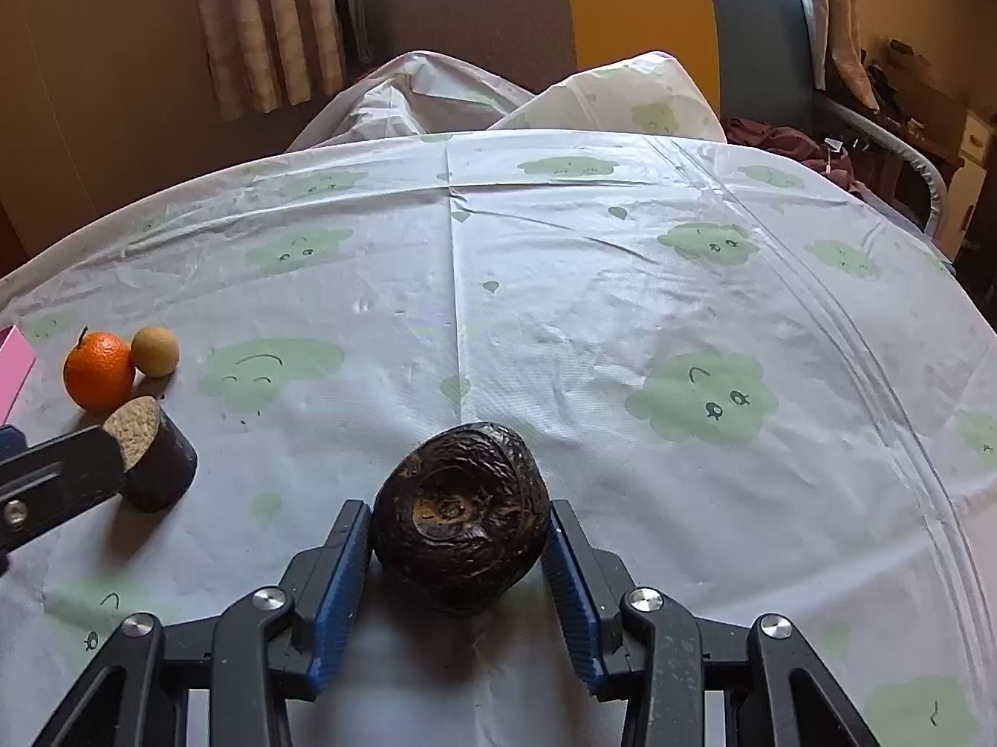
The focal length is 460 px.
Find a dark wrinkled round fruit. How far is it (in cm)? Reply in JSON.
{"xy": [460, 517], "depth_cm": 10.1}
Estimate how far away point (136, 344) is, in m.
0.17
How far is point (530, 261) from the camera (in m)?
0.21
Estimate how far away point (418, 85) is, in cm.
57.5
